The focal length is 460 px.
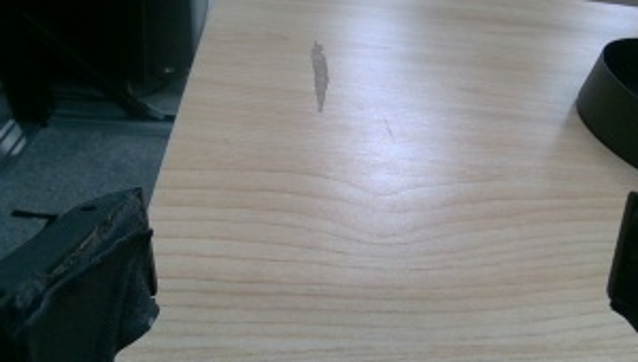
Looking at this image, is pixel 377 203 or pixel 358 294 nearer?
pixel 358 294

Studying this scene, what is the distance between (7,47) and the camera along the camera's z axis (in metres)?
1.067

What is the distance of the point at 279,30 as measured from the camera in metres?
0.325

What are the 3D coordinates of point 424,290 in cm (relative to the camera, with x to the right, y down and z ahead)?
(3.7, 3.8, 15.9)

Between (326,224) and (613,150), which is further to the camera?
(613,150)

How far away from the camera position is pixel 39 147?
3.822 ft

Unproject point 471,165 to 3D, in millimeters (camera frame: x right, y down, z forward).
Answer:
(74, -8, 224)

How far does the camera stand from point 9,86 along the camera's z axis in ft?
3.683

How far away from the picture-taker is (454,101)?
0.276 meters

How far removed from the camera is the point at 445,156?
22.6 centimetres

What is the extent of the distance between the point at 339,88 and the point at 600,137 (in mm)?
152

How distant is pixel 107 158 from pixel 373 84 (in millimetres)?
1046

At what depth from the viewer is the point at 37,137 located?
47.19 inches

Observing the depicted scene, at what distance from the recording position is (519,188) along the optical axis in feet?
0.701

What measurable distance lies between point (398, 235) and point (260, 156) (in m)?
0.072

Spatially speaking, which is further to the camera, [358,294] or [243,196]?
[243,196]

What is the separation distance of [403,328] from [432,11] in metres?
0.332

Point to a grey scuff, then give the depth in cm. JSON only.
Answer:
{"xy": [320, 73], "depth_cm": 28.1}
